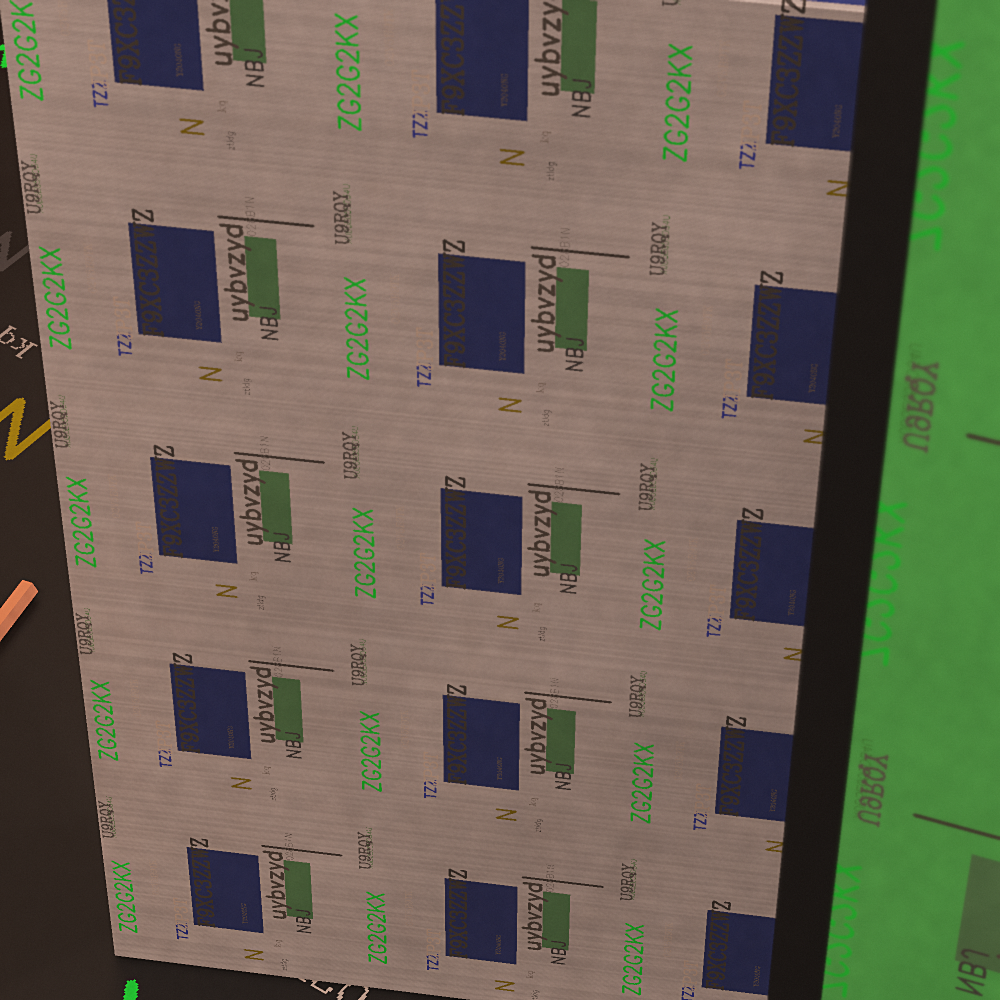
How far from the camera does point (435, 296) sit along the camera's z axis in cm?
61.5

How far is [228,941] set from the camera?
76.0cm

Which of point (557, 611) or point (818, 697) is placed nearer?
point (818, 697)

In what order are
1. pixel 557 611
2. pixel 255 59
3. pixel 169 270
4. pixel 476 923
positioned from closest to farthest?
pixel 255 59, pixel 169 270, pixel 557 611, pixel 476 923

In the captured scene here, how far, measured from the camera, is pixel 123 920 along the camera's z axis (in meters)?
0.760

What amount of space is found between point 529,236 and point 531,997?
0.752 ft

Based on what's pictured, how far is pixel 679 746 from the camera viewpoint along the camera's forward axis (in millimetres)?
690

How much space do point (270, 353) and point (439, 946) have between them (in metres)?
0.181

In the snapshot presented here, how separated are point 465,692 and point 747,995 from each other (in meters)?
0.113

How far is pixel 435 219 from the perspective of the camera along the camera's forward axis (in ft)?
1.977

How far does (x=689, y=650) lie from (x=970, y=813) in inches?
7.94

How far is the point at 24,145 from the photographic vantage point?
60.6cm

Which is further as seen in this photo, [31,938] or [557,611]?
[31,938]

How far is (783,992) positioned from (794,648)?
15.9 centimetres

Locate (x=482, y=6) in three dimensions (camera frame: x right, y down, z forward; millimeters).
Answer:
(-3, -89, 568)

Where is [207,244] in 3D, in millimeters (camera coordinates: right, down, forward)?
(-57, -50, 615)

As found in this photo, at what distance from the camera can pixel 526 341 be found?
0.619 metres

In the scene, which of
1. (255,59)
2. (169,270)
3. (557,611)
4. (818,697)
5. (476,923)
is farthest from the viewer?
(476,923)

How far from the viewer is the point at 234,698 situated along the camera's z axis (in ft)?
2.302

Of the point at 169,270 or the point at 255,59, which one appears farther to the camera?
the point at 169,270

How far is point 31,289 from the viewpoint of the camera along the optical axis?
96.1 centimetres

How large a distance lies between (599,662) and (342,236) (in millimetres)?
121

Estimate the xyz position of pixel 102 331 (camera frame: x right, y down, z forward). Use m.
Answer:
(-0.080, -0.034, 0.635)
